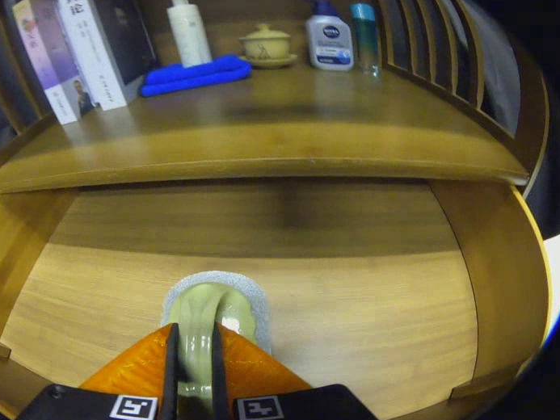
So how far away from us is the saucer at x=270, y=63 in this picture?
The saucer at x=270, y=63 sits about 310mm away.
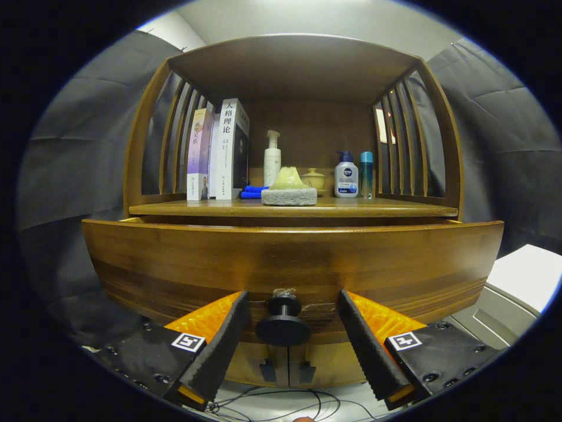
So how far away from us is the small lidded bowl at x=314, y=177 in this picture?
The small lidded bowl at x=314, y=177 sits about 460mm away.
